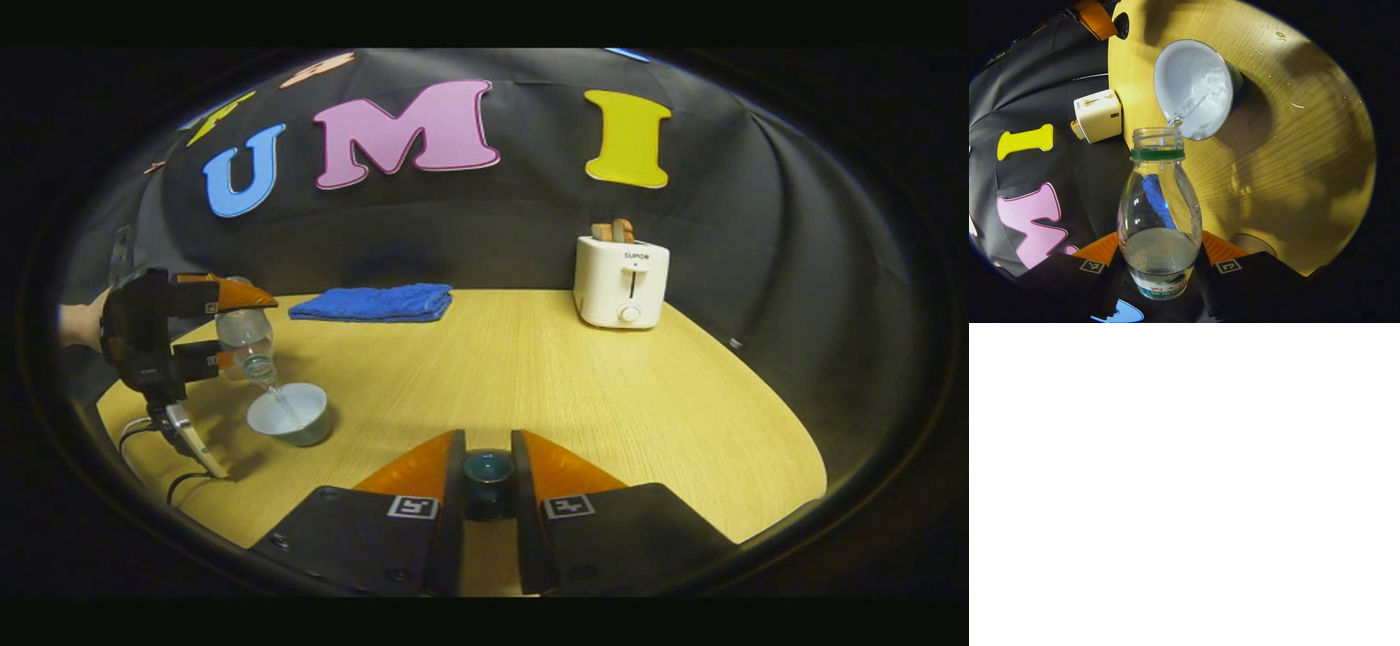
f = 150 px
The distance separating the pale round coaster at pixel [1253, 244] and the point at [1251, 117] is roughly 9.2 inches.
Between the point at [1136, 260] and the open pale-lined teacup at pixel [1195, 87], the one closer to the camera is the point at [1136, 260].
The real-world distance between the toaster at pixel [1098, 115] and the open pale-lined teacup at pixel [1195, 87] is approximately 16.3 inches.
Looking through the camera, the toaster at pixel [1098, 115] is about 15.2 inches away.
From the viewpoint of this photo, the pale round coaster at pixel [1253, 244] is 7.7 inches away.
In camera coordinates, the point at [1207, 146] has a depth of 7.9 inches.
